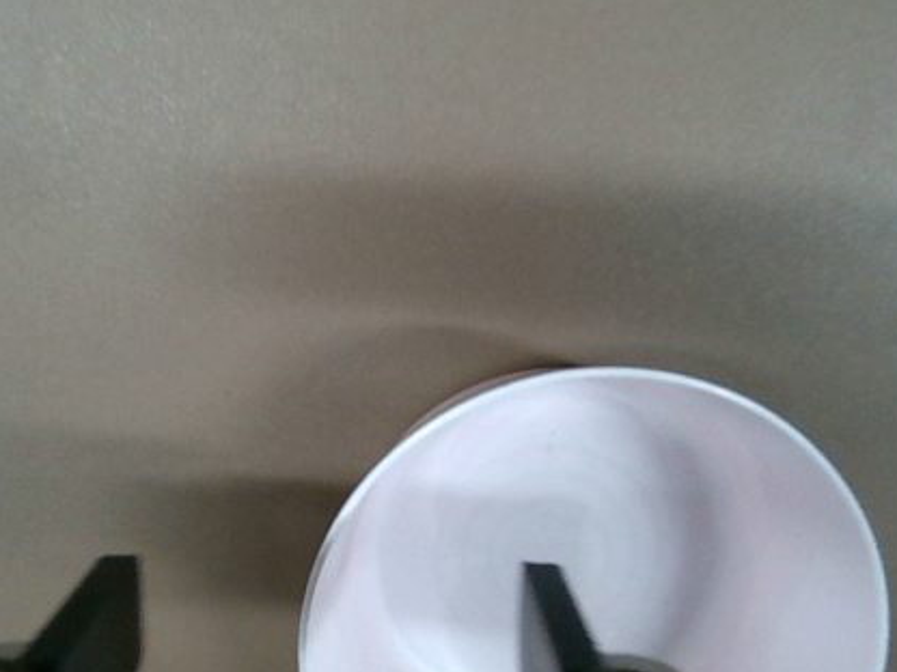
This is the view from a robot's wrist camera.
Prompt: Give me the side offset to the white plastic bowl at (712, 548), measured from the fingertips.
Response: right 3.7 inches

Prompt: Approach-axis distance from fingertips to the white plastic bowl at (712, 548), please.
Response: 1.8 inches

